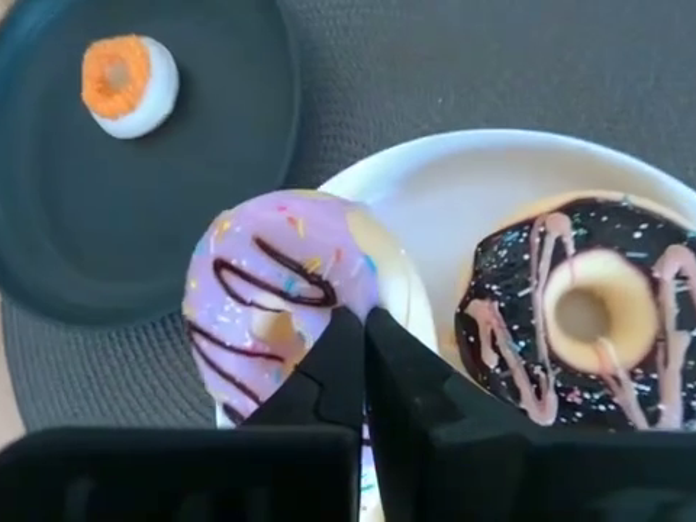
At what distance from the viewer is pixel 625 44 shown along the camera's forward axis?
17.3 centimetres

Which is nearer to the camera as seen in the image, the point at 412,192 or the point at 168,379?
the point at 412,192

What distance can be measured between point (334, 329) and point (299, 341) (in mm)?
26

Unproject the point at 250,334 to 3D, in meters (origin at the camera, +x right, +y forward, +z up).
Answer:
(-0.025, 0.118, -0.018)

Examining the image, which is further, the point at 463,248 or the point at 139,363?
the point at 139,363

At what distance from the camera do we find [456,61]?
0.625 feet

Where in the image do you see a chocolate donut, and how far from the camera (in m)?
(603,326), 0.150 m

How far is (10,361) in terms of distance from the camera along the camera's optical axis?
25.1 centimetres

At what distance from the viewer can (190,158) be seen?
0.716 feet

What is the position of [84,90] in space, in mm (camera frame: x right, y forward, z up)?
(-124, 214, 80)

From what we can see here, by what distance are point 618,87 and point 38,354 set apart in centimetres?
29.6

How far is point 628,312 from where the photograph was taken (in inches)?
5.72

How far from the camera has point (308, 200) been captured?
0.121 meters

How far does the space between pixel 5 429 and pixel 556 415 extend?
27.9cm

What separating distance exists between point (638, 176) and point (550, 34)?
6.7 centimetres

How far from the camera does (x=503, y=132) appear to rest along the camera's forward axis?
0.544 feet

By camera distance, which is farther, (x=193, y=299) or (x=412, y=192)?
(x=412, y=192)

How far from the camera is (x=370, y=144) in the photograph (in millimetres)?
198
